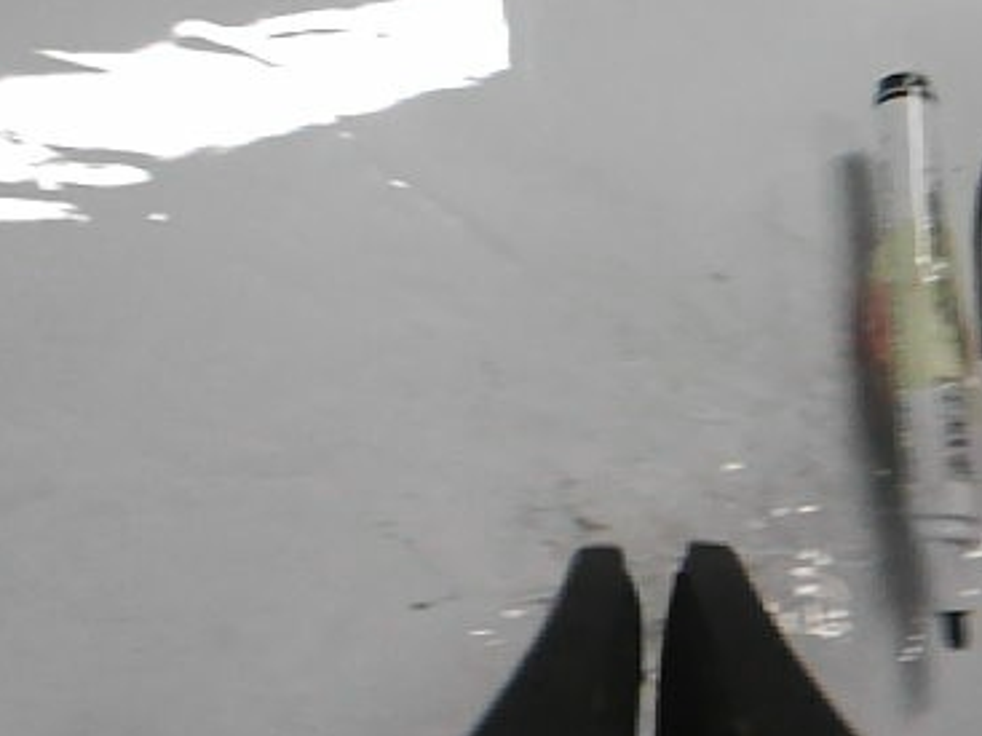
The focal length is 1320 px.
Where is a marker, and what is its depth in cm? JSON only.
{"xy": [913, 266], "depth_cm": 29.4}
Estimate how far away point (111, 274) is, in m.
0.22
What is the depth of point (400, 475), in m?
0.23
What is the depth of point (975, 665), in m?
0.28
